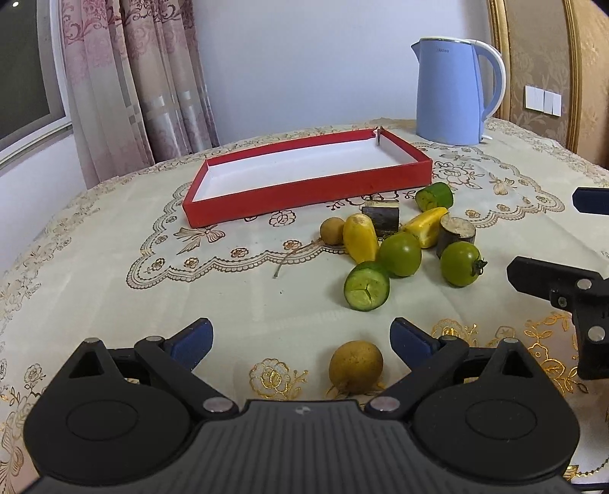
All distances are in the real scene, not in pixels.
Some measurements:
distance from pixel [225, 278] to pixel [189, 144] is roughly 102.1 centimeters
Pixel [503, 102] has a depth from the camera of 73.0 centimeters.
Between pixel [225, 278] and pixel [363, 60], the one closer to the camera is pixel [225, 278].
The estimated depth of pixel [332, 284] from the camera is 22.7 centimeters.
